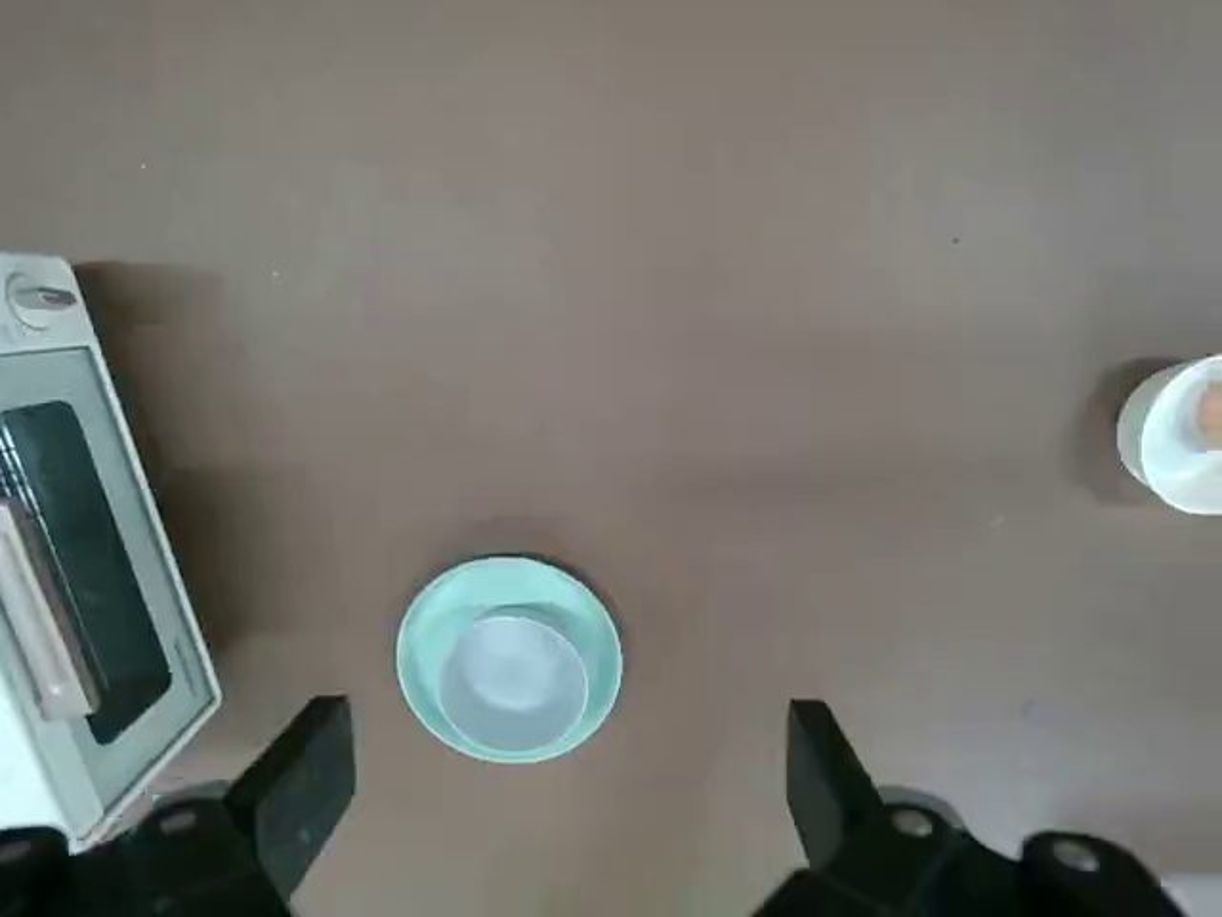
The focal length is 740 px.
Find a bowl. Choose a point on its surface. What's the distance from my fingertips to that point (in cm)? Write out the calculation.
Where the fingertips would meet: pixel (575, 709), depth ≈ 15.6 cm
Bowl: pixel (1175, 436), depth ≈ 56.2 cm
Ahead = object depth - fingertip depth = 56.2 - 15.6 = 40.6 cm
Right of the fingertips ≈ 43.7 cm
Down from the fingertips ≈ -7.6 cm
Total distance = sqrt(ahead^2 + right^2 + down^2) = sqrt(40.6^2 + 43.7^2 + (-7.6)^2) = 60.1 cm
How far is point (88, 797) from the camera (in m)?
0.430
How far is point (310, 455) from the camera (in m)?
0.590
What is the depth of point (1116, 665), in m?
0.625
